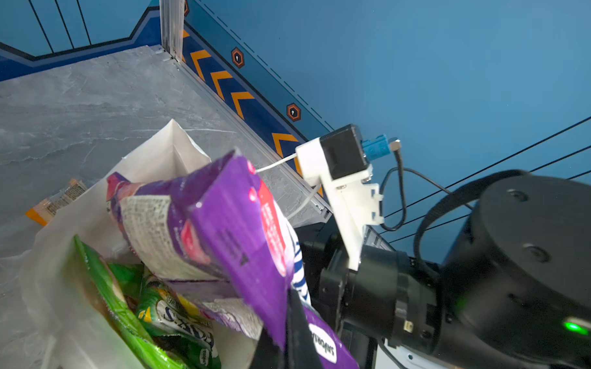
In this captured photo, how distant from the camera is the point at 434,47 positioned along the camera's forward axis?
34.6 centimetres

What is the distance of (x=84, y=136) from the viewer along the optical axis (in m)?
0.41

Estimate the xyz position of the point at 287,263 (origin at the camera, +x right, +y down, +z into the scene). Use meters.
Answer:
(-0.003, 0.028, 0.085)

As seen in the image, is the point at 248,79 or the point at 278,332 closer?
the point at 278,332

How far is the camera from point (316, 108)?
513 mm

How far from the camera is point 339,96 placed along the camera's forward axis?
470 millimetres

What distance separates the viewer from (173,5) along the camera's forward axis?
539mm

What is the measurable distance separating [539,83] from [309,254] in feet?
1.32

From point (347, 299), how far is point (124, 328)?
0.17 meters

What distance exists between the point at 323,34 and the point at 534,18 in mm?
292

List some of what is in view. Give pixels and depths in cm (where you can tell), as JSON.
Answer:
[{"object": "purple grape snack bag", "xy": [231, 229]}, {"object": "green bag", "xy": [117, 297], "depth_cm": 17.7}]

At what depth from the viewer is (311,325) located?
96 millimetres

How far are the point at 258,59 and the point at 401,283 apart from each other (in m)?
0.53

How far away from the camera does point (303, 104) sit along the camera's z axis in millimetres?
525

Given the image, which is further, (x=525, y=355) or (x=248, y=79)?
(x=248, y=79)

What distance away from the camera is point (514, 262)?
0.09 m

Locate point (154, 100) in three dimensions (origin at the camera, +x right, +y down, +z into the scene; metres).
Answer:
(-0.341, -0.189, 0.506)

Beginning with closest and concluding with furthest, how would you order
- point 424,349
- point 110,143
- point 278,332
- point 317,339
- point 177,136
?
point 278,332 < point 317,339 < point 424,349 < point 177,136 < point 110,143
